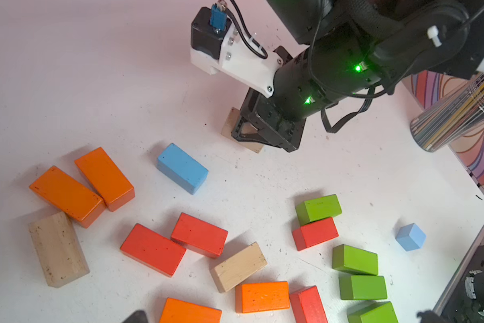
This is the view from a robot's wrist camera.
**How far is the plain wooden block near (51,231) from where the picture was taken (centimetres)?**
25.6

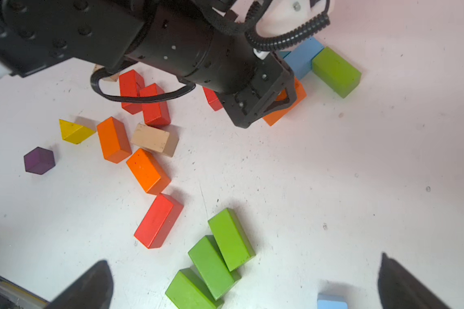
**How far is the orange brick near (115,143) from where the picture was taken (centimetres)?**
41.1

